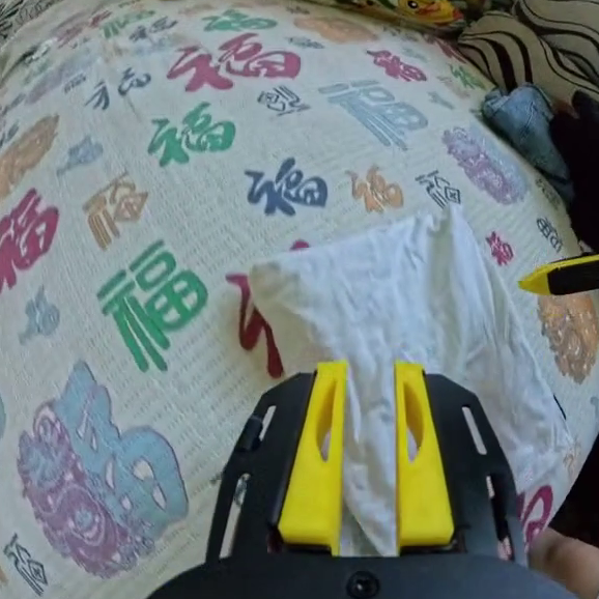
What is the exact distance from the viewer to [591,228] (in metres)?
0.38

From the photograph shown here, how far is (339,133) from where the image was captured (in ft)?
1.17

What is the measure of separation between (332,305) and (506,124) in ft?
1.81

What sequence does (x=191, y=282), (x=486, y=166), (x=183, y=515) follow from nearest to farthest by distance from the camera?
(x=183, y=515) < (x=191, y=282) < (x=486, y=166)

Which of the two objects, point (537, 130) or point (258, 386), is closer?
point (258, 386)

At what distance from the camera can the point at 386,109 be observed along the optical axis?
0.40m

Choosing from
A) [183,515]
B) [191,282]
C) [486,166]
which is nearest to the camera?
[183,515]

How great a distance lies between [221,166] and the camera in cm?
31.3

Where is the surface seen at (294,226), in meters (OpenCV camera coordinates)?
(-0.006, -0.073, 0.295)

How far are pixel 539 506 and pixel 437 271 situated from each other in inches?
12.88

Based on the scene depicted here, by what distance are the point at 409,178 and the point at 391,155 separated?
42mm

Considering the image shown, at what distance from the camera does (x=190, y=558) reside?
0.18m

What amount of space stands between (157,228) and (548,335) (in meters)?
0.49

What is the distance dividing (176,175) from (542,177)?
0.65 m

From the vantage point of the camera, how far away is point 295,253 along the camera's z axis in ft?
0.78

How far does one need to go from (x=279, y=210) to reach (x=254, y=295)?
10.4 cm

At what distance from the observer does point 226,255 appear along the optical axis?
0.908 feet

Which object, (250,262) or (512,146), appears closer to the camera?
(250,262)

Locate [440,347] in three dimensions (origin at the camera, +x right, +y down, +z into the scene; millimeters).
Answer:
(135, 44, 254)

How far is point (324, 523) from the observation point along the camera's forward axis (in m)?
0.05

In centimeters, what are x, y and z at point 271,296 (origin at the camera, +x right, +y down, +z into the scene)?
(-2.3, -0.2, 23.4)

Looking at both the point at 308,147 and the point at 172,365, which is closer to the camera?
the point at 172,365

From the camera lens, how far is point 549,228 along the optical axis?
380 millimetres
